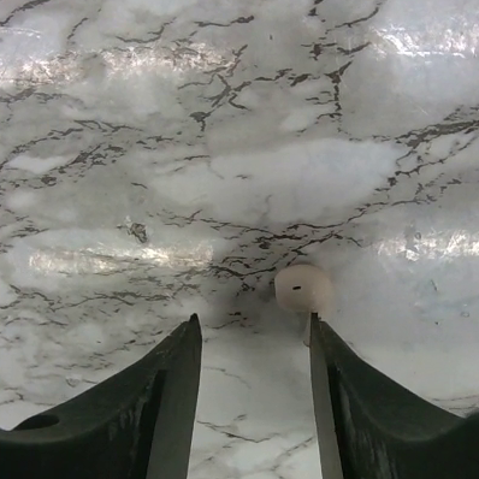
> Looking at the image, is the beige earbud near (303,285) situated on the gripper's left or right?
right
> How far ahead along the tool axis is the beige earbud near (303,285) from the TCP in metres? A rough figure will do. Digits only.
0.02
